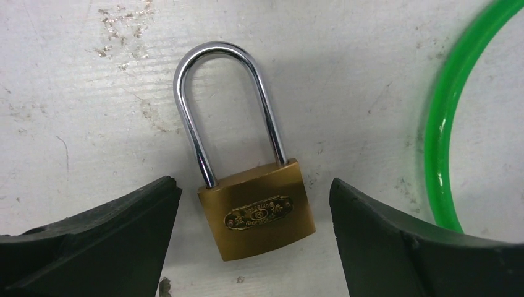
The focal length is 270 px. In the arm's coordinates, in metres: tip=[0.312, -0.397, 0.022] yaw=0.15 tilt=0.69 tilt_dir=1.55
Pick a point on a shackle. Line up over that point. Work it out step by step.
Shackle: pixel (212, 47)
Spot straight below the gripper: (251, 182)
Error right in the image ≈ -0.020 m
Error up in the image ≈ 0.071 m
Image right, in the arm's axes = (cos(yaw), sin(yaw)) = (cos(0.15), sin(0.15)) = (0.989, 0.149)
Image up, in the arm's axes = (-sin(yaw), cos(yaw)) = (-0.149, 0.989)
Move = error right × image right + error up × image up = -0.020 × (0.989, 0.149) + 0.071 × (-0.149, 0.989) = (-0.030, 0.067) m
Goal = tip + move = (0.312, -0.397) + (-0.030, 0.067) = (0.282, -0.330) m
Distance to move = √((-0.030)² + 0.067²) = 0.073 m
Lined up already (within 0.02 m)? 0.073 ≥ 0.02, so no
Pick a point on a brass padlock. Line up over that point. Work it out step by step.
Brass padlock: pixel (255, 204)
Spot straight below the gripper: (251, 182)
Error right in the image ≈ 0.001 m
Error up in the image ≈ -0.011 m
Image right, in the arm's axes = (cos(yaw), sin(yaw)) = (cos(0.15), sin(0.15)) = (0.989, 0.149)
Image up, in the arm's axes = (-sin(yaw), cos(yaw)) = (-0.149, 0.989)
Move = error right × image right + error up × image up = 0.001 × (0.989, 0.149) + (-0.011) × (-0.149, 0.989) = (0.003, -0.011) m
Goal = tip + move = (0.312, -0.397) + (0.003, -0.011) = (0.315, -0.408) m
Distance to move = √(0.003² + (-0.011)²) = 0.011 m
Lined up already (within 0.02 m)? 0.011 < 0.02, so yes
